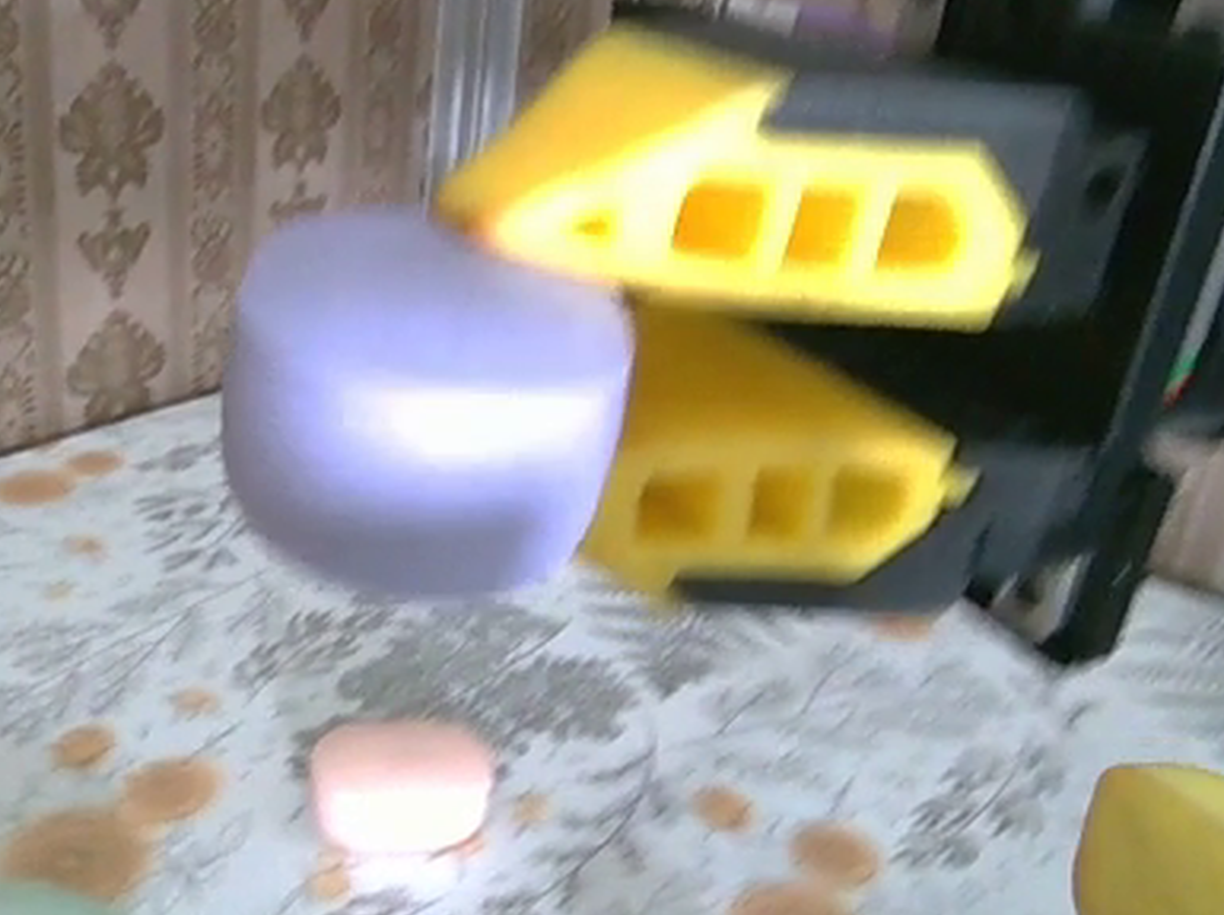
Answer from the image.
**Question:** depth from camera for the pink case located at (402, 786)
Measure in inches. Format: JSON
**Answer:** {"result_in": 15.2}

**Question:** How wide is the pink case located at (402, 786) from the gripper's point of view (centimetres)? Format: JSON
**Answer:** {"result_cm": 5.6}

